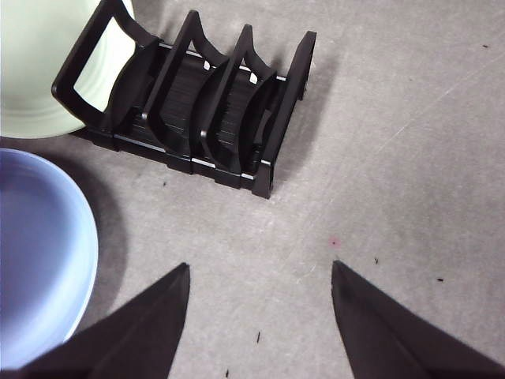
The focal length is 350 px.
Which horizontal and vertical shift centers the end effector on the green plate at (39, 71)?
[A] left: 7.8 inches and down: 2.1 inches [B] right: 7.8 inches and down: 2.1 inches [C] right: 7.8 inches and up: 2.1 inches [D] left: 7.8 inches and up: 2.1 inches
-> D
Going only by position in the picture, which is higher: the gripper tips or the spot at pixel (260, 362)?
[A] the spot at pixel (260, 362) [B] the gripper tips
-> B
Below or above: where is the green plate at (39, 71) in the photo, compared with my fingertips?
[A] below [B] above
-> B
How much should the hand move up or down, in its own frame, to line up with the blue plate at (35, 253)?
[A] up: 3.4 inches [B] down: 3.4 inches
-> B
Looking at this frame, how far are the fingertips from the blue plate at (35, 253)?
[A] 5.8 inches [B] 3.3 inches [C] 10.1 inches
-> C
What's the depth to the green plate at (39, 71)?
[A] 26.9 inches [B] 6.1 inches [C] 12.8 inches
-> C
